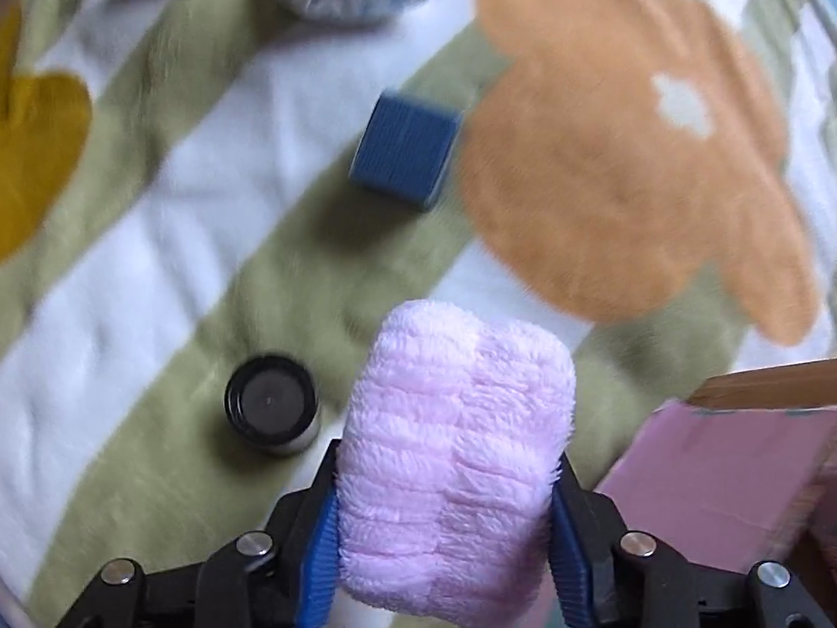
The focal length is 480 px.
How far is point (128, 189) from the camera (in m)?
0.189
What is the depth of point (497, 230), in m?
0.209
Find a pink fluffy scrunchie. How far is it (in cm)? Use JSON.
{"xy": [460, 415], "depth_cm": 10.2}
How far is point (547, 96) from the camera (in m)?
0.215
